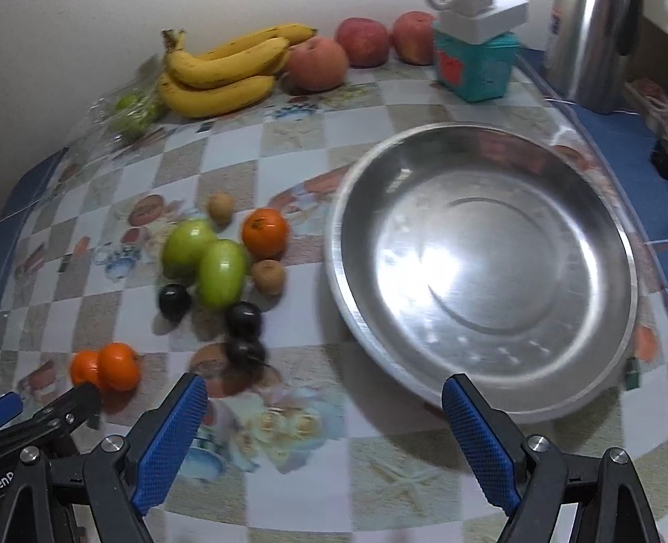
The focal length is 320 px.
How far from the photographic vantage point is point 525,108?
0.30 meters

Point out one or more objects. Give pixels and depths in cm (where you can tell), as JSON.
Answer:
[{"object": "steel thermos", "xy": [592, 18]}, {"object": "empty steel bowl", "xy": [482, 265], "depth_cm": 21.7}, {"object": "white adapter", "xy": [481, 21]}]

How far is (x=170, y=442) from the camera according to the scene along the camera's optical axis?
7.4 centimetres

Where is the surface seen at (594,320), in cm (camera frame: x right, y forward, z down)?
(19.0, 17.6, 3.2)

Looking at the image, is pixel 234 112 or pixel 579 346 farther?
pixel 234 112

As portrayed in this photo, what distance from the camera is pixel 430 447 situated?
0.17 m

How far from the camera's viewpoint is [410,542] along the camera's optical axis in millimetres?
138

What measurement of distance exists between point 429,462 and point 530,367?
0.09 m

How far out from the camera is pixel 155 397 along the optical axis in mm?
203

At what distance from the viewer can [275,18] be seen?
0.36m

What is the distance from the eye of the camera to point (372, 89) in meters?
0.34

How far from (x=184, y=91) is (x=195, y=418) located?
1.348 feet

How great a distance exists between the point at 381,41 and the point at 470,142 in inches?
8.28

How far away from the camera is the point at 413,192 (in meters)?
0.25

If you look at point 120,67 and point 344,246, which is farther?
point 120,67

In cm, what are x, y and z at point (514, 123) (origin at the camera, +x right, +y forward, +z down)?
(19.6, 28.4, -16.3)

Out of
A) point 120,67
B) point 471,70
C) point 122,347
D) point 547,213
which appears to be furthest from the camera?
point 120,67

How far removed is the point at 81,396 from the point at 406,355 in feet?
0.63
